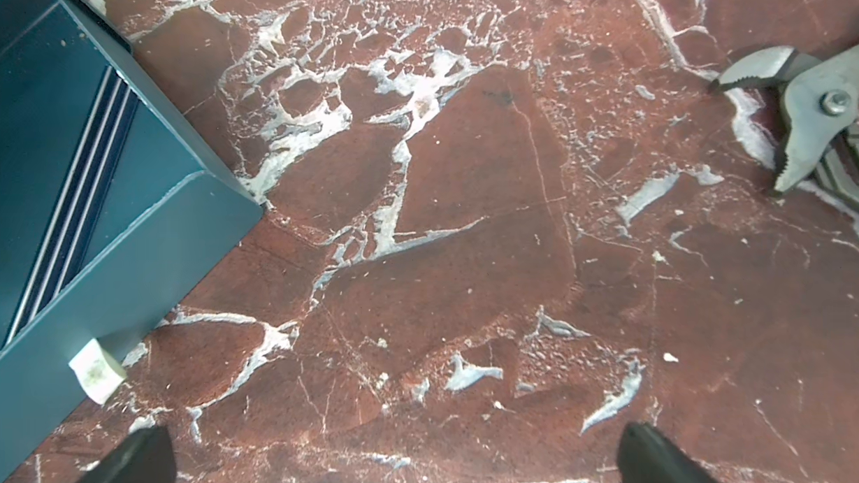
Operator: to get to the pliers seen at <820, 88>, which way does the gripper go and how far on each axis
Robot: 19.0 centimetres right; 2.9 centimetres up; 14.5 centimetres forward
